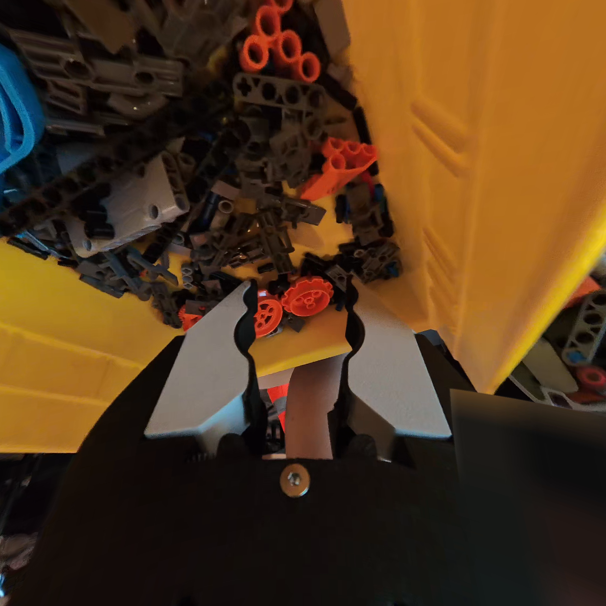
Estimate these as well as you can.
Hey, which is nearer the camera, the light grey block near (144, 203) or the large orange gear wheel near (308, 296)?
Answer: The light grey block
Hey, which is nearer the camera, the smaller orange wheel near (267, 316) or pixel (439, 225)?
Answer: Pixel (439, 225)
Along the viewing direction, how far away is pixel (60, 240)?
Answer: 13.1 cm
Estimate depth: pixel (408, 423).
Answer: 6.4 cm
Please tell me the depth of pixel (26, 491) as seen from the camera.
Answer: 209.8 cm
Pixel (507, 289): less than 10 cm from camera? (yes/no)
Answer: Yes
